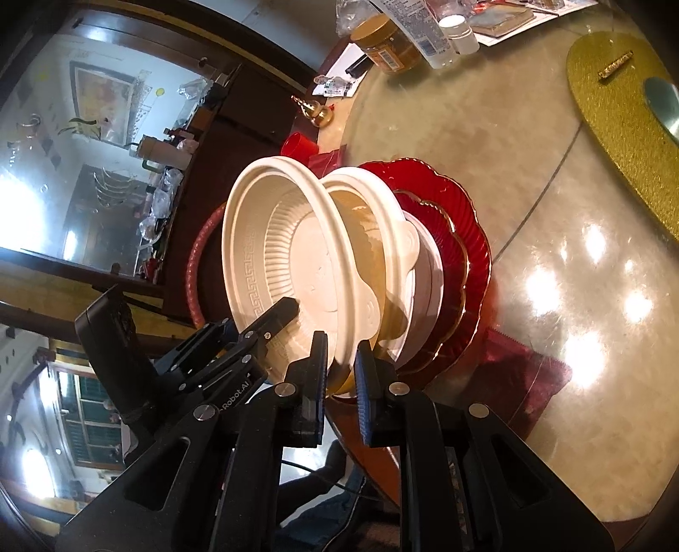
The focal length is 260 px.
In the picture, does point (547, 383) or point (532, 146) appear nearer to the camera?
point (547, 383)

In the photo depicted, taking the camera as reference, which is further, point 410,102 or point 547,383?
point 410,102

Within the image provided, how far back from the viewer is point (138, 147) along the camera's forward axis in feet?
2.384

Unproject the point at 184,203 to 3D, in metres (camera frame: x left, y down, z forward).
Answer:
(0.603, -0.293, 0.884)

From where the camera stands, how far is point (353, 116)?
1.194ft

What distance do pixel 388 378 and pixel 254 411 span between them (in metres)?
0.048

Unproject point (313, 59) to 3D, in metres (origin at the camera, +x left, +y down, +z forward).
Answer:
(0.150, -1.456, 1.296)

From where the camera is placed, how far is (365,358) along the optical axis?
0.322ft

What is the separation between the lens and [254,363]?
0.469 ft

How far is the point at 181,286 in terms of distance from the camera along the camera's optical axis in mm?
892

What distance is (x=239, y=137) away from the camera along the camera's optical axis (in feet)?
3.313

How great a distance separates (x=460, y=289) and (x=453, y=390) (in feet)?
0.320

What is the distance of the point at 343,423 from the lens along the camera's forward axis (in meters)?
0.276

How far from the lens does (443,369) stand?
0.492ft

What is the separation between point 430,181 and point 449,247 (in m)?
0.051

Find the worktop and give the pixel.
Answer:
(573, 297)

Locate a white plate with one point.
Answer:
(435,272)

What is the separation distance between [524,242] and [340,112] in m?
0.371

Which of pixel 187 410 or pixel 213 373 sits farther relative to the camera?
pixel 213 373
